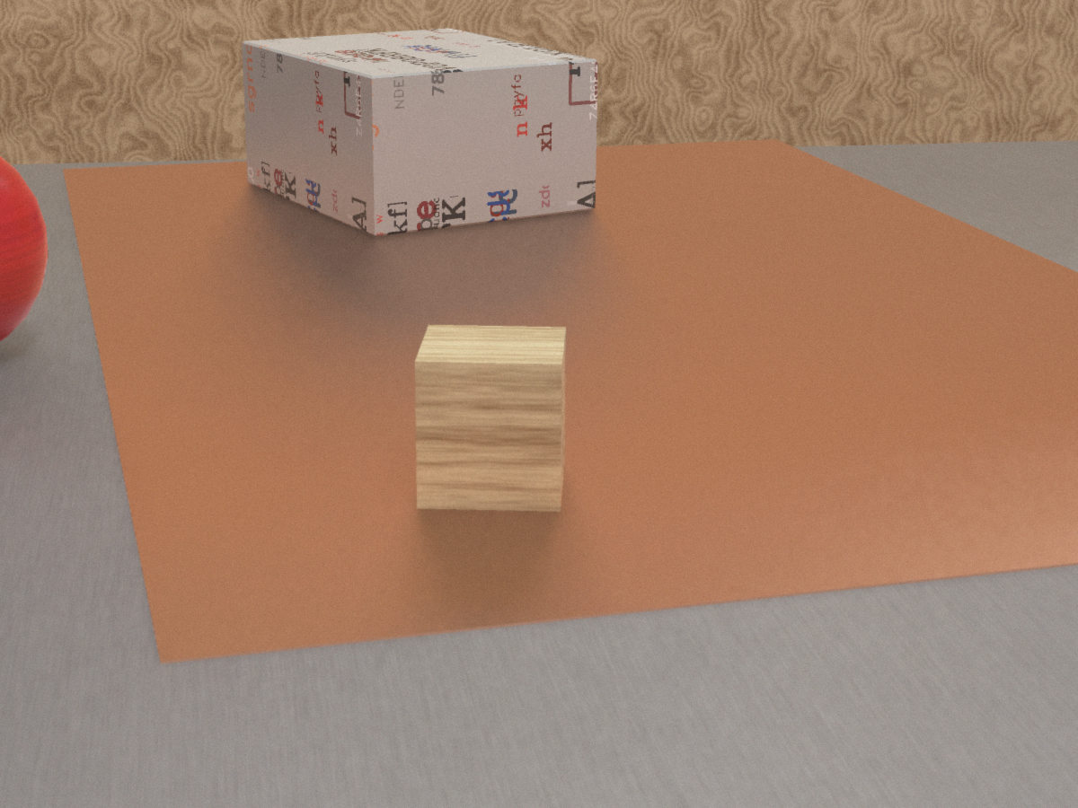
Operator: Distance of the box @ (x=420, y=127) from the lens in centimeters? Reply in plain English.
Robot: Seen from the camera, the box @ (x=420, y=127) lies at a depth of 65.6 centimetres.
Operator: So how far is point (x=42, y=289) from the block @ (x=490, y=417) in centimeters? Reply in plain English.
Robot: Measured point to point, point (x=42, y=289) and the block @ (x=490, y=417) are 23.8 centimetres apart.
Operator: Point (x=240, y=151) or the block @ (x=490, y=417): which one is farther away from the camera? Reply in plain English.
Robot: Out of point (x=240, y=151) and the block @ (x=490, y=417), the one further from the camera is point (x=240, y=151).
